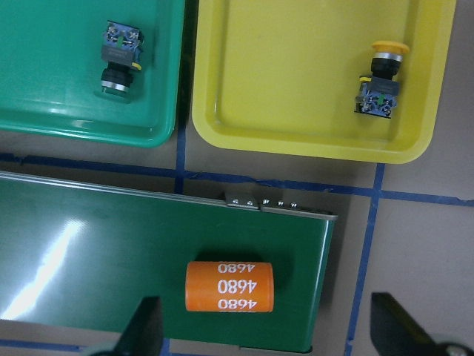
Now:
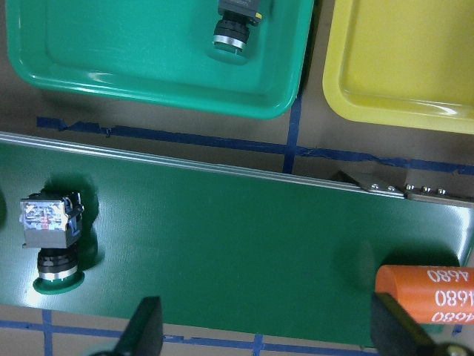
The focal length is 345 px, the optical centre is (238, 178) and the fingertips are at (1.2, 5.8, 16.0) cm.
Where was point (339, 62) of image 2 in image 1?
[204, 99]
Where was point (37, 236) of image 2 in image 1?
out of view
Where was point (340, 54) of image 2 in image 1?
[204, 93]
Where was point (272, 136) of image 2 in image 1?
[162, 162]
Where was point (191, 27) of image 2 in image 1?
[87, 75]
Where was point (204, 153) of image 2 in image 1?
[103, 177]
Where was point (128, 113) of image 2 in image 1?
[39, 145]
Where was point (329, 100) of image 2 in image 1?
[199, 131]
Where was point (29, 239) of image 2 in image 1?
out of view
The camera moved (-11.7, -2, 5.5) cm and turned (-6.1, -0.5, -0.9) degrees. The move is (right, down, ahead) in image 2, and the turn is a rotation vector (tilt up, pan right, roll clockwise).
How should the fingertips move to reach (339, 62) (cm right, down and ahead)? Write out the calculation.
Same point in image 1: (204, 99)
Lens distortion: small
Without the rotation = (204, 99) rotated by (6.1, 0.5, 0.9) degrees = (208, 59)
Parallax in x = 208 - 339 = -131 px
Pixels from centre = 208 - 238 = -30 px
Depth = (focal length * move right - pixels from centre * move ahead) / parallax = (345 * (-11.7) - (-30) * 5.5) / (-131) = (-4036.5 - (-165)) / (-131) = -3871.5 / (-131) = 29.6 cm
Right of the camera = (x - centre x) * depth / focal length = (339 - 238) * 29.6 / 345 = 8.7 cm
Down from the camera = (y - centre y) * depth / focal length = (62 - 178) * 29.6 / 345 = -10.0 cm
From the fingertips = (right, down, depth) - fingertips = (8.7, -10.0, 29.6) - (1.2, 5.8, 16.0) = (7.5, -15.8, 13.6) cm
Between the fingers? no
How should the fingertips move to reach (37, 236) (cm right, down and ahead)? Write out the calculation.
Same point in image 1: out of view, so can't triangulate
Depth by eye: about 26.6 cm
Right of the camera: about -15.6 cm
Down from the camera: about 4.6 cm
From the fingertips = (right, down, depth) - fingertips = (-15.6, 4.6, 26.6) - (1.2, 5.8, 16.0) = (-16.8, -1.2, 10.6) cm
Between the fingers? no
